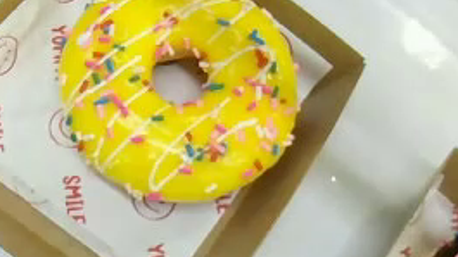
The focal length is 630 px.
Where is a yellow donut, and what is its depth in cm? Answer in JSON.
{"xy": [197, 150], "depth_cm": 22.4}
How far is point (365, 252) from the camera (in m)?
0.258
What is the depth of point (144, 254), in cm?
24.6
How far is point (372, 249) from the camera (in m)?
0.259
